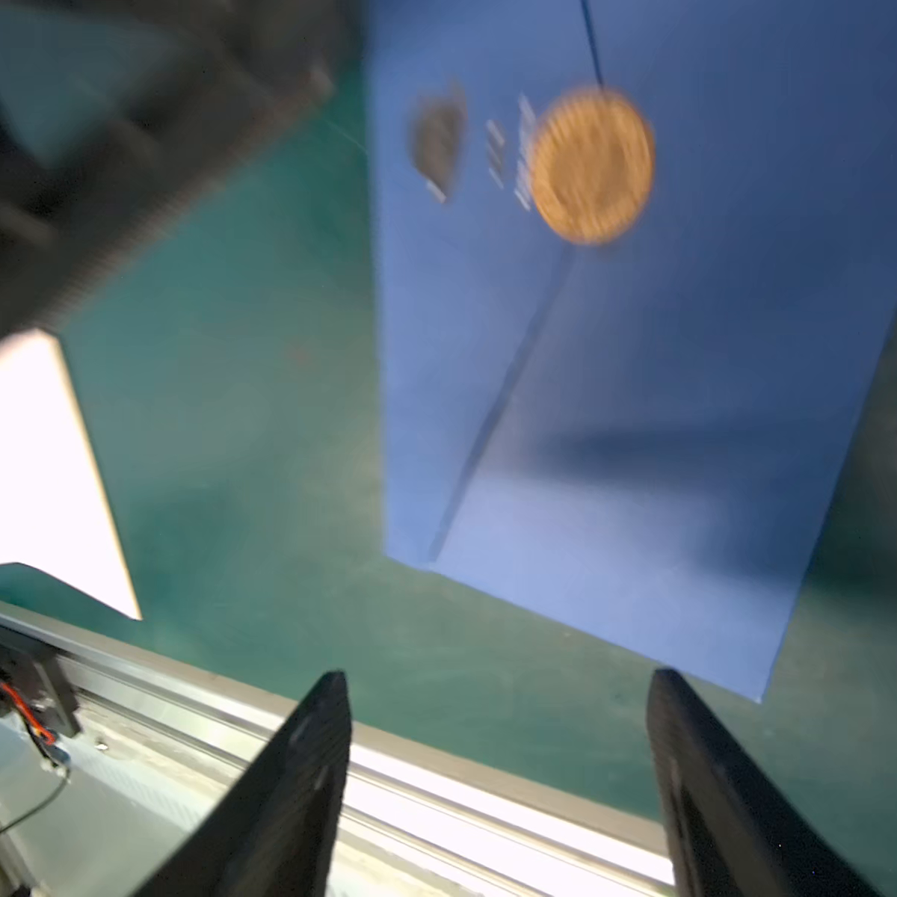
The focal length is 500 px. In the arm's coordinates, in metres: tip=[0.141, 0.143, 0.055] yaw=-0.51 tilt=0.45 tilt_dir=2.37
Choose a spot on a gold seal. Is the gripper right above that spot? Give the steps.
Gold seal: at (590, 154)
Spot straight below the gripper: (570, 559)
Error right in the picture ≈ -0.001 m
Error up in the picture ≈ 0.092 m
Picture right, in the arm's axes = (cos(yaw), sin(yaw)) = (cos(-0.51), sin(-0.51)) = (0.873, -0.488)
Picture up, in the arm's axes = (-sin(yaw), cos(yaw)) = (0.488, 0.873)
Move = error right × picture right + error up × picture up = -0.001 × (0.873, -0.488) + 0.092 × (0.488, 0.873) = (0.044, 0.081) m
Target = tip + move = (0.141, 0.143) + (0.044, 0.081) = (0.185, 0.224) m
Length of the move = √(0.044² + 0.081²) = 0.092 m
Lined up (within 0.02 m)? 0.092 ≥ 0.02, so no
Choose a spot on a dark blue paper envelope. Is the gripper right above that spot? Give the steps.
Dark blue paper envelope: at (626, 506)
Spot straight below the gripper: (570, 559)
Error right in the picture ≈ 0.013 m
Error up in the picture ≈ 0.019 m
Picture right, in the arm's axes = (cos(yaw), sin(yaw)) = (cos(-0.51), sin(-0.51)) = (0.873, -0.488)
Picture up, in the arm's axes = (-sin(yaw), cos(yaw)) = (0.488, 0.873)
Move = error right × picture right + error up × picture up = 0.013 × (0.873, -0.488) + 0.019 × (0.488, 0.873) = (0.021, 0.010) m
Target = tip + move = (0.141, 0.143) + (0.021, 0.010) = (0.162, 0.153) m
Length of the move = √(0.021² + 0.010²) = 0.023 m
Lined up (within 0.02 m)? 0.023 ≥ 0.02, so no
